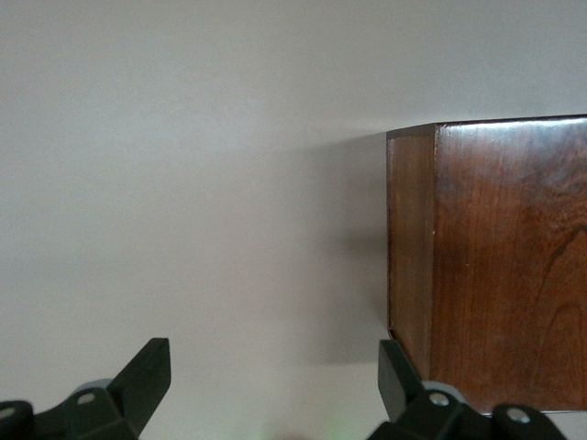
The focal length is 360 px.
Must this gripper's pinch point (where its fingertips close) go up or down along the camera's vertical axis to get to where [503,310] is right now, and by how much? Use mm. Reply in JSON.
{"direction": "down", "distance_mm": 35}

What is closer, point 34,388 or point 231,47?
point 231,47

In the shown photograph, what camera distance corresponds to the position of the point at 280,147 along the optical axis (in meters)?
0.572

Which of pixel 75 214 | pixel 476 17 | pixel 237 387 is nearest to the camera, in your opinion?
pixel 476 17

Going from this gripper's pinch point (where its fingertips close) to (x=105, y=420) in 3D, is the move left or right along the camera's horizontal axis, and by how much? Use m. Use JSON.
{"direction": "left", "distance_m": 0.037}

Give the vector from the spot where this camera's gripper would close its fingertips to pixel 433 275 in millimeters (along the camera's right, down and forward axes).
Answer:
(161, -6, 226)

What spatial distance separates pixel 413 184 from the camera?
1.460ft

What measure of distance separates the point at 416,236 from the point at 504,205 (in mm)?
103

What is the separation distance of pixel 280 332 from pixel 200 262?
0.619 ft

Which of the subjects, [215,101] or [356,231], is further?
[356,231]

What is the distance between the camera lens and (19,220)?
0.603 m

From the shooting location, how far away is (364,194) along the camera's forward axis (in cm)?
58.5

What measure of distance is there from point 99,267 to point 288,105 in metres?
0.427

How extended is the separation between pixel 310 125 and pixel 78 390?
498 millimetres

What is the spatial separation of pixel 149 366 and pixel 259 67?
1.682ft

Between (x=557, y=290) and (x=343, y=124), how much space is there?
1.180 ft

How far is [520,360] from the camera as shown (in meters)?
0.409

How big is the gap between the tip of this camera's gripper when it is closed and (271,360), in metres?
0.522

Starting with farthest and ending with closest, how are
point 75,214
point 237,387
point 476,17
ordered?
1. point 237,387
2. point 75,214
3. point 476,17

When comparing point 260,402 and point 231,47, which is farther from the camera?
point 260,402

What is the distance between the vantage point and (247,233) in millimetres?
602

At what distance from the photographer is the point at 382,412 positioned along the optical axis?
66.8 centimetres

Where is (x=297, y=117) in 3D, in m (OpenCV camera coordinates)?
(0.002, -0.168, 0.562)

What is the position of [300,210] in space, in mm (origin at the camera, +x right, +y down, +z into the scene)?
(7, -23, 593)

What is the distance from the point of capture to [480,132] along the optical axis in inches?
14.12

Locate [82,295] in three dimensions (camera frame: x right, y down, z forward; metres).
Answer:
(-0.383, 0.128, 0.630)

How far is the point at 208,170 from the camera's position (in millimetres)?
583
